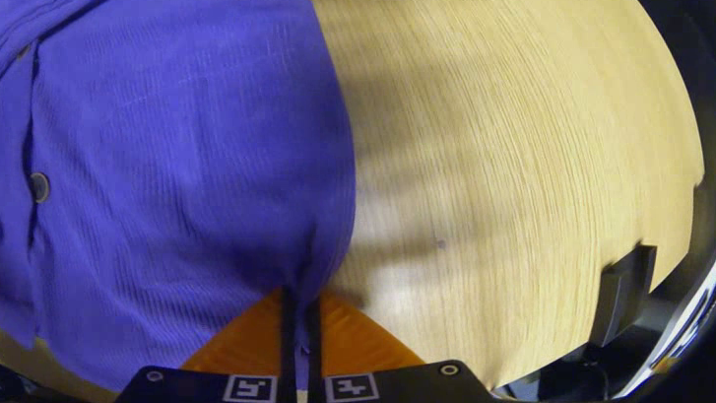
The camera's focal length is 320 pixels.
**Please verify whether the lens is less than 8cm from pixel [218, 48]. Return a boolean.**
false

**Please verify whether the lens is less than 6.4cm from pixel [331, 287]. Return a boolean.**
false

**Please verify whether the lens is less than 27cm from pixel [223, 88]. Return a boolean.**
true

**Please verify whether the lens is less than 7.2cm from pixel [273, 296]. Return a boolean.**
false

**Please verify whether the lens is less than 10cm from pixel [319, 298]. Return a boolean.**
false

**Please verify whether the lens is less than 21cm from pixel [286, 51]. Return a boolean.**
true

